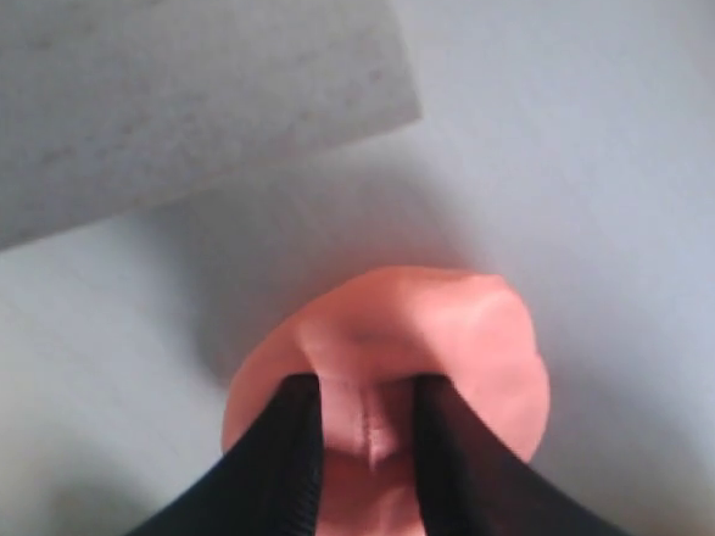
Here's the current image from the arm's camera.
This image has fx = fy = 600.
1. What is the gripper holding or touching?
Apparently a soft-looking coral-red object
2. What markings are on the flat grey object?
It has faint, slightly darker smudges or streaks across its pale grey face.
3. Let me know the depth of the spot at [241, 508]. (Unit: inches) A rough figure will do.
Around 3 inches.
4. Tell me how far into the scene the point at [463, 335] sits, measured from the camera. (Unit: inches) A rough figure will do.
Around 4 inches.
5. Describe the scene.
A blurry close-up looks down on a pale grey surface. A soft-looking, coral-red object with a rounded outline sits at the bottom centre, with two dark gripper fingers over it. A flat, light grey straight-edged object fills the upper left corner.
